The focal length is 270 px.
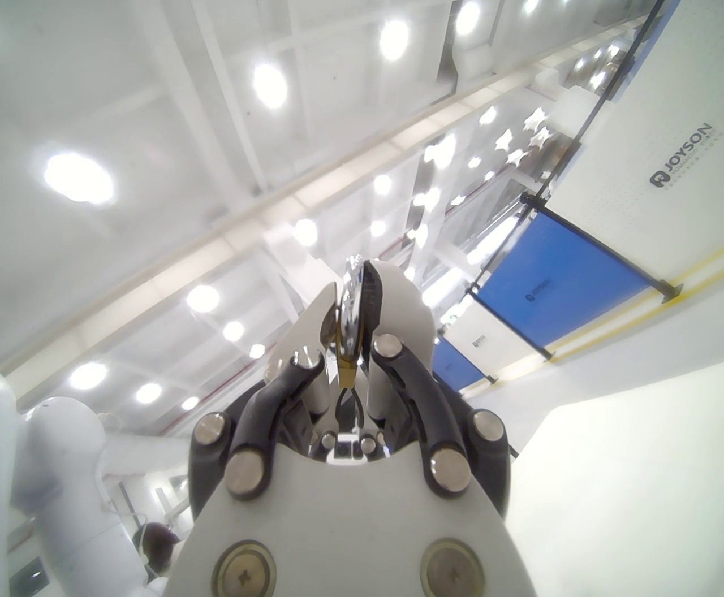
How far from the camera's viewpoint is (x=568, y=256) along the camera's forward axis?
2140 millimetres

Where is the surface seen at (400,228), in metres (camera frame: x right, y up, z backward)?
(0.845, 1.052, -4.771)

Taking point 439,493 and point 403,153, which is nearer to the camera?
point 439,493

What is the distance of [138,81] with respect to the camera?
181.7cm

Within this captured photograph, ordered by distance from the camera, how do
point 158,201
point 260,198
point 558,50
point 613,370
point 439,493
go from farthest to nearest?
point 558,50, point 260,198, point 158,201, point 613,370, point 439,493

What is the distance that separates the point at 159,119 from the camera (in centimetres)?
204.3

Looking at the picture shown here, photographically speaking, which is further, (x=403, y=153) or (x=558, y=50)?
(x=558, y=50)

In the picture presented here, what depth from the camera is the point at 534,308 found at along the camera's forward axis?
269.7 centimetres

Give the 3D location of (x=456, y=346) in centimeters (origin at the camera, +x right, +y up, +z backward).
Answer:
(151.5, -85.4, -391.8)

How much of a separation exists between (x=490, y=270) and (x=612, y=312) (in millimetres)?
1095

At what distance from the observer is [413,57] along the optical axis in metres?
3.059

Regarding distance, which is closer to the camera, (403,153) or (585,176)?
(585,176)

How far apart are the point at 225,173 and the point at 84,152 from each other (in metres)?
1.058

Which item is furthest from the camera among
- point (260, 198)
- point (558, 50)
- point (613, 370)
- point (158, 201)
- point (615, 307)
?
point (558, 50)

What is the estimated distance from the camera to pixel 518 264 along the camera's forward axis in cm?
254.2

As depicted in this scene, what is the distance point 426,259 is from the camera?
521.8cm

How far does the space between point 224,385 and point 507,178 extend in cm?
663.4

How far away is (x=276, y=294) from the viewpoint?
12.874 ft

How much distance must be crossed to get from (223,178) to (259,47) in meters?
1.157

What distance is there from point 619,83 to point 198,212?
3362 mm

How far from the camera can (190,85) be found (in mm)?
2023

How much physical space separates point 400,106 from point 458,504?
4149 mm

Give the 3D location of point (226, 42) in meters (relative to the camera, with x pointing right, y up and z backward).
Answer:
(-0.964, 1.898, -1.995)
